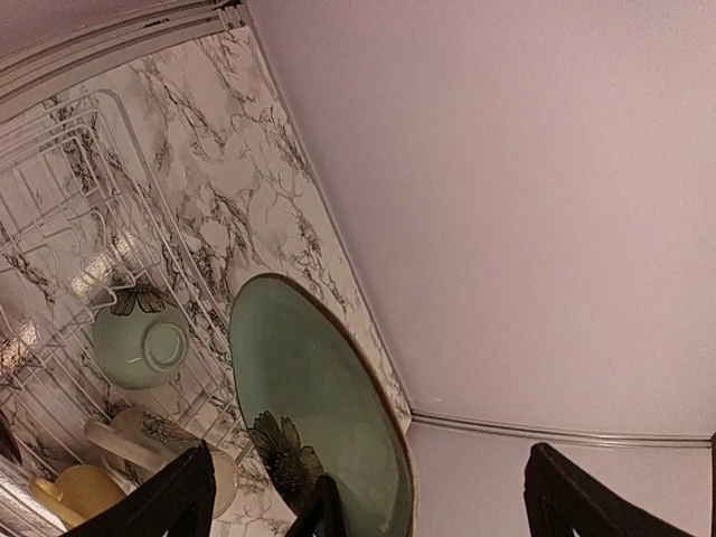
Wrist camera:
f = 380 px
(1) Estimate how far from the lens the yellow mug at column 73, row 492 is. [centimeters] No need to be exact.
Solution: 24
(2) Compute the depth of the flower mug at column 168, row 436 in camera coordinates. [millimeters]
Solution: 303
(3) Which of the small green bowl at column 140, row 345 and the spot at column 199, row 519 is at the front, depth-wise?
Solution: spot at column 199, row 519
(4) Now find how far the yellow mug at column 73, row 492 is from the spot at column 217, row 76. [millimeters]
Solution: 550
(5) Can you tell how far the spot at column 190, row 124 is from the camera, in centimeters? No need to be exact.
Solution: 44
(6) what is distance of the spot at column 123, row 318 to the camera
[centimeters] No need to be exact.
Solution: 32
